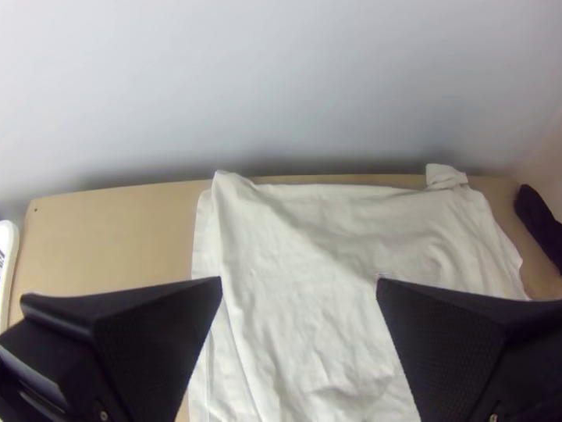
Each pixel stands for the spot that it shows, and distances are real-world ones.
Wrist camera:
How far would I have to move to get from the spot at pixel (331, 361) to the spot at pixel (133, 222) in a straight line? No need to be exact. Approximately 31 cm
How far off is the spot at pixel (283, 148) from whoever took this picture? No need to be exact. Approximately 51 cm
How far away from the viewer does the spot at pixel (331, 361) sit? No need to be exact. Approximately 26 cm
